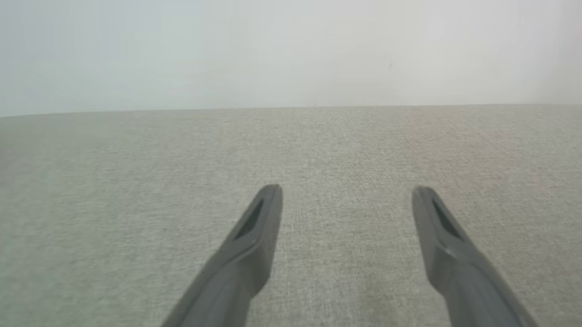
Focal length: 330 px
Prompt: Along the camera's optical axis, how much farther is the spot at x=395, y=63 than the spot at x=104, y=171?
Response: 10.3 inches.

Prompt: distance camera the spot at x=3, y=298
Response: 5.8 inches.

Prompt: I'm wondering how far the spot at x=395, y=63 is from the spot at x=3, y=298.
Response: 19.5 inches.

Prompt: Let me know the depth of the spot at x=491, y=20.
Response: 18.1 inches.

Prompt: Work out how far the spot at x=225, y=180 is from the camera's viewpoint.
Response: 8.4 inches.

Prompt: Along the viewing direction, how far away is the spot at x=521, y=167?
Response: 8.5 inches.

Prompt: What depth does the camera see the spot at x=487, y=295 at?
Response: 2.5 inches.

